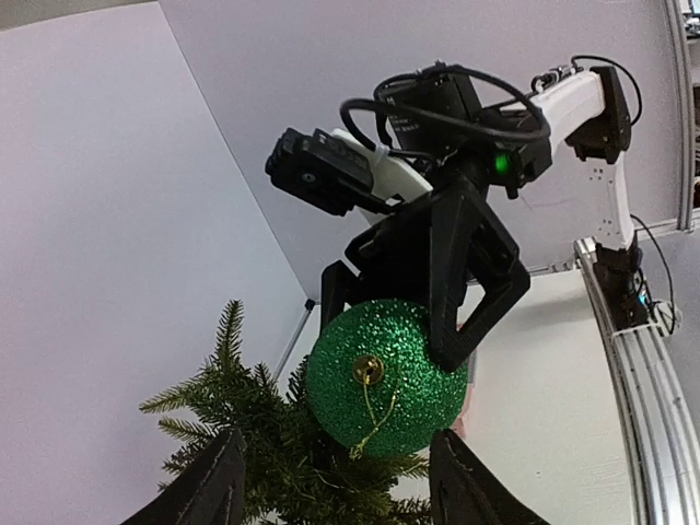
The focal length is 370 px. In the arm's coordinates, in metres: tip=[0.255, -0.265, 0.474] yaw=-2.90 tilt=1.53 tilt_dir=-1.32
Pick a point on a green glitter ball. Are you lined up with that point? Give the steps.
Green glitter ball: pixel (417, 399)
Spot straight below the gripper: below the image
Gap right in the image ≈ 0.020 m
Gap up in the image ≈ 0.035 m
Image right, in the arm's axes = (cos(yaw), sin(yaw)) = (cos(-2.90), sin(-2.90)) = (-0.971, -0.239)
Image up, in the arm's axes = (-sin(yaw), cos(yaw)) = (0.239, -0.971)
Move = gap right × image right + gap up × image up = 0.020 × (-0.971, -0.239) + 0.035 × (0.239, -0.971) = (-0.011, -0.039) m
Target = tip + move = (0.255, -0.265) + (-0.011, -0.039) = (0.244, -0.304) m
Distance to move = √((-0.011)² + (-0.039)²) = 0.041 m
Lined up (within 0.02 m)? 0.041 ≥ 0.02, so no
